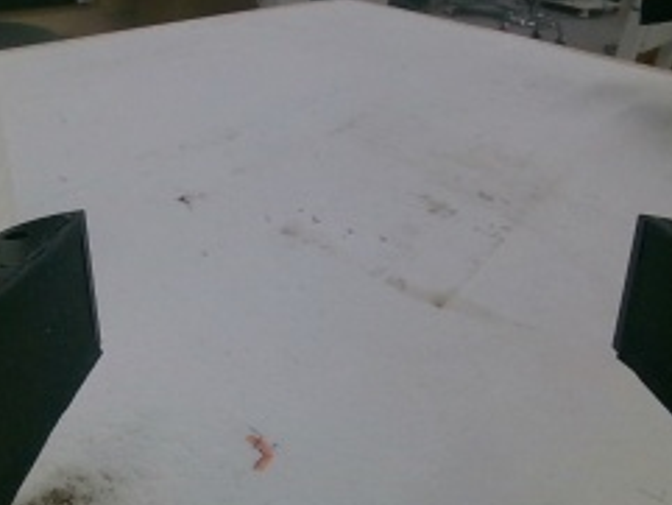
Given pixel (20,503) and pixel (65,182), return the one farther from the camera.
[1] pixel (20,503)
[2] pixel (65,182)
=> [2] pixel (65,182)
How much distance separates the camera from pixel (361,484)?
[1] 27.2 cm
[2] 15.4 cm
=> [2] 15.4 cm
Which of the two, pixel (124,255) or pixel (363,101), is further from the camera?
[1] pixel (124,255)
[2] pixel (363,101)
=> [2] pixel (363,101)
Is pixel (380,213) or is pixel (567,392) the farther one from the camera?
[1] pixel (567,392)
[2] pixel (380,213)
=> [2] pixel (380,213)
